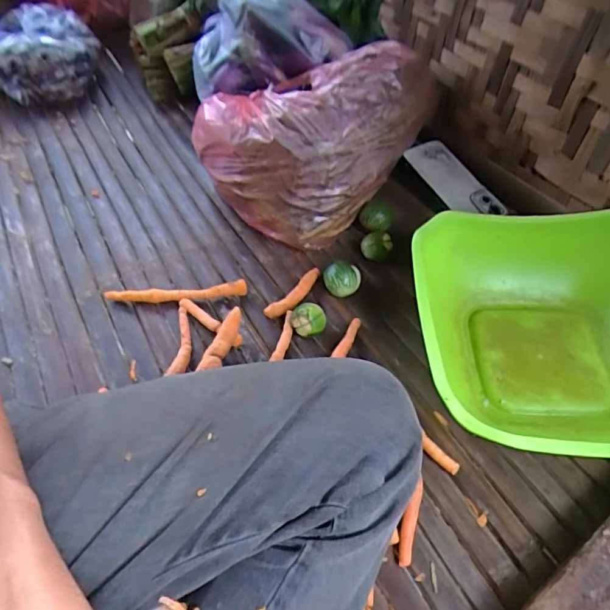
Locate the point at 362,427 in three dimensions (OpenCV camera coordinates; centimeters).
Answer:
(4.0, 8.4, 32.7)

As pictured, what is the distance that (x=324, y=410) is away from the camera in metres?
0.33

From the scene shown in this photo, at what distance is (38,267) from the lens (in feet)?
2.11

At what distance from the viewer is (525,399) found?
0.49m

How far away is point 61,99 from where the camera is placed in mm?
936

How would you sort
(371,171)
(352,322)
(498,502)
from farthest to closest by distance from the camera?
(371,171) > (352,322) > (498,502)

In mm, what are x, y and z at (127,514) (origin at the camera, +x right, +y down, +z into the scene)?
(-109, 128, 289)

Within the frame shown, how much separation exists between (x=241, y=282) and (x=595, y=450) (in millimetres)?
401

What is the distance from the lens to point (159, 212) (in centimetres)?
71.0

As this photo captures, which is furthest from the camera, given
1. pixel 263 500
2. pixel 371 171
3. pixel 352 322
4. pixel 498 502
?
pixel 371 171

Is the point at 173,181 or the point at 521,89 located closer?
the point at 521,89

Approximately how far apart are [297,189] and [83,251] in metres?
0.32

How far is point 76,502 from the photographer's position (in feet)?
0.95

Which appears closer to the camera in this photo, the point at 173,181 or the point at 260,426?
the point at 260,426

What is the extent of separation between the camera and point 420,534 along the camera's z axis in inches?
16.58

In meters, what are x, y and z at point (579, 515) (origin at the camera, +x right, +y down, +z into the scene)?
(0.249, 0.191, 0.429)

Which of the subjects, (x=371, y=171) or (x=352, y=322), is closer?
(x=352, y=322)

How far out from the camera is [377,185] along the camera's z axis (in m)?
0.62

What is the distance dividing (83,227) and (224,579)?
0.57 m

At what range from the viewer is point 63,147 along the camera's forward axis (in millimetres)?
836

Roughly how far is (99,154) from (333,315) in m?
0.54

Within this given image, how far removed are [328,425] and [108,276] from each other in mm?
430

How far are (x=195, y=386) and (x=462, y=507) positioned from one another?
27.0 cm
